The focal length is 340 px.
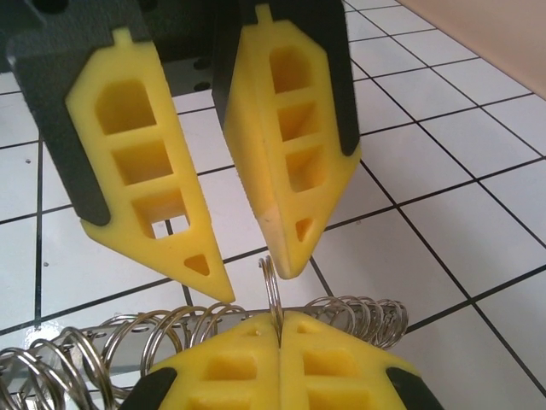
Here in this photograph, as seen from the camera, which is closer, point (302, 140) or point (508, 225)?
point (302, 140)

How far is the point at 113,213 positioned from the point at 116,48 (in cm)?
3.5

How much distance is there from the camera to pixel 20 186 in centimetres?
30.3

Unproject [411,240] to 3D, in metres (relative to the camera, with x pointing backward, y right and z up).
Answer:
(-0.291, 0.120, -0.028)

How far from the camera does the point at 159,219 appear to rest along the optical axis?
0.091 metres

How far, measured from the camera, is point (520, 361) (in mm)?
232

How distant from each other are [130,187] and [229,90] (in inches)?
1.76

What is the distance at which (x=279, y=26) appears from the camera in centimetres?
7.8

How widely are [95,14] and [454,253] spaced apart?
0.299 meters

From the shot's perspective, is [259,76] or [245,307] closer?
[259,76]

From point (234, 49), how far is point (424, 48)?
0.536 m

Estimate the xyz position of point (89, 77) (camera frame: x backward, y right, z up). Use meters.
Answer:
(-0.068, -0.037, 0.027)

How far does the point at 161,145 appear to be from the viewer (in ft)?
0.249

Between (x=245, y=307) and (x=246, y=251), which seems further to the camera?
(x=246, y=251)

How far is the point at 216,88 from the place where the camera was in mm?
118

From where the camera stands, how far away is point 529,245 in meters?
0.294

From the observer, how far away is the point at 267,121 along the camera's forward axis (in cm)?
8.1
